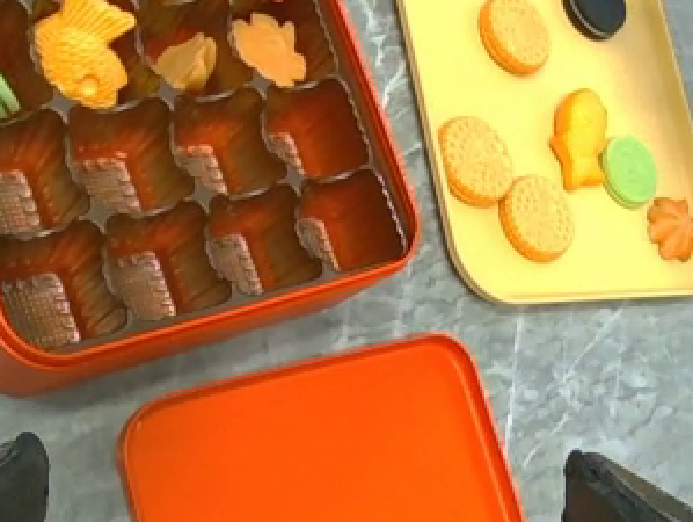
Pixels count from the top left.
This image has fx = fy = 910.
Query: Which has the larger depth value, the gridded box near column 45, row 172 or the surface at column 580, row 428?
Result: The surface at column 580, row 428 is deeper.
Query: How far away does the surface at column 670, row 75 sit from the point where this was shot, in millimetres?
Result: It's 615 mm away.
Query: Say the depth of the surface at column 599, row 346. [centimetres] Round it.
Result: The depth is 51 cm.
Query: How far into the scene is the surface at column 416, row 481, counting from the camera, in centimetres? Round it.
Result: About 42 cm from the camera.
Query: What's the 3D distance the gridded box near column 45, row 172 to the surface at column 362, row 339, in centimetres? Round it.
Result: Roughly 16 cm.
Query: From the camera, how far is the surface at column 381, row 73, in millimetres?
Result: 490 mm from the camera.
